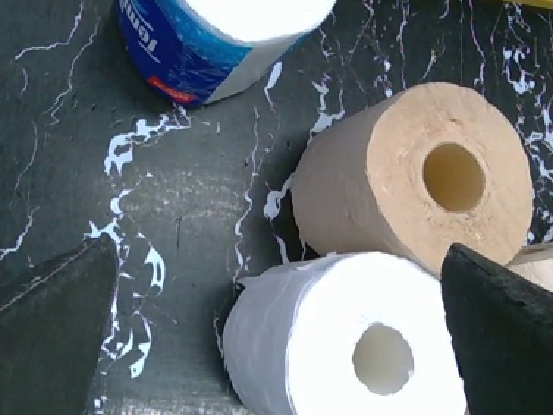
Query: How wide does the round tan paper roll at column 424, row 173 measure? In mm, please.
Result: 94
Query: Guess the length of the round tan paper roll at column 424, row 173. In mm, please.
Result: 145
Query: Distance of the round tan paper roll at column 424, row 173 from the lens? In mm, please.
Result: 337
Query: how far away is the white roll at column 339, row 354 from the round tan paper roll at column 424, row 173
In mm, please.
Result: 118
